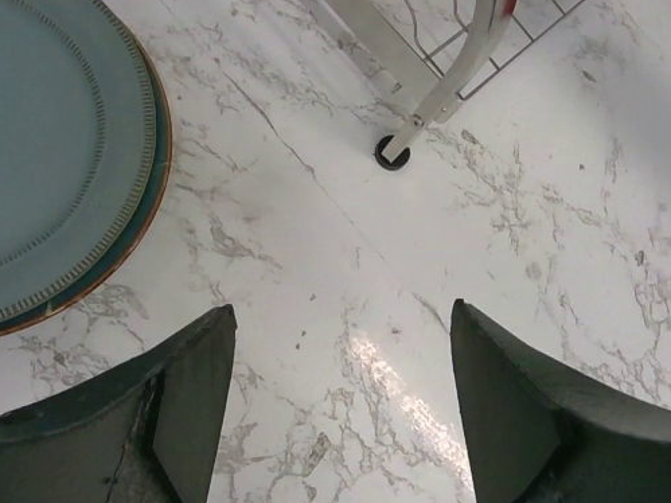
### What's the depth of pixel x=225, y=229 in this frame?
32.6cm

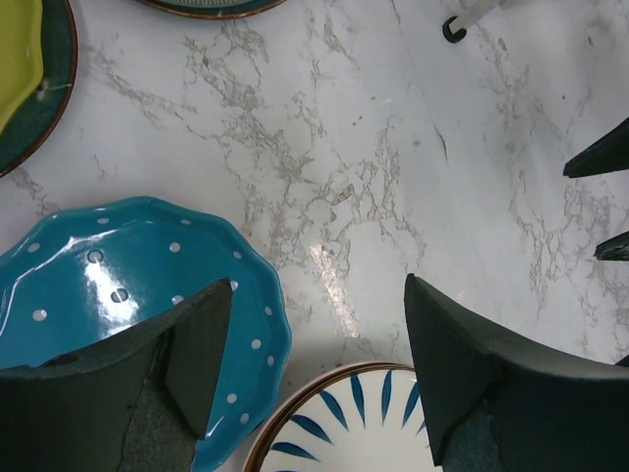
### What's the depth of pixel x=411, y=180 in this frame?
35.9cm

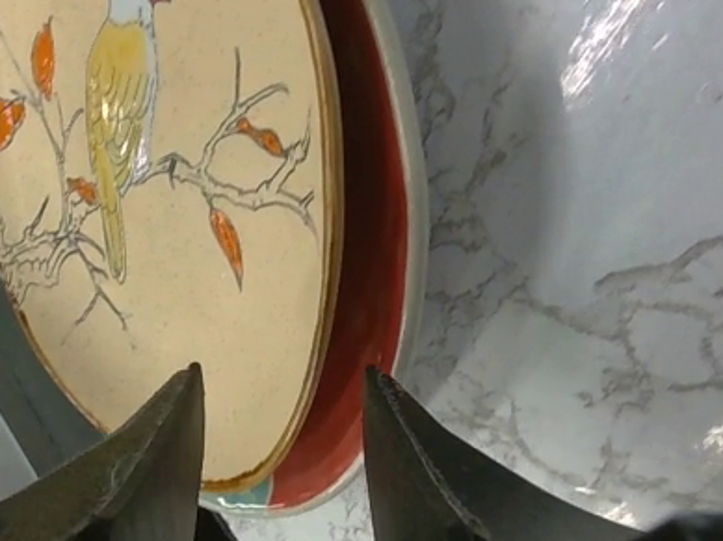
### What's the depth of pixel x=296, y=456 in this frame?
18.9cm

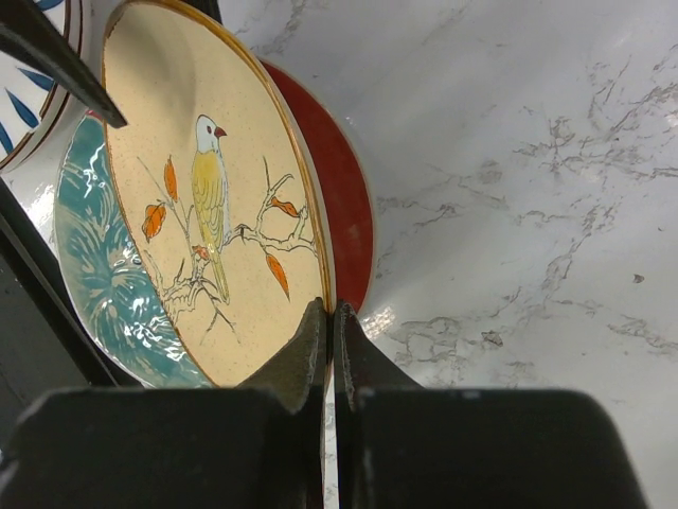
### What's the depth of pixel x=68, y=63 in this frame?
14.3cm

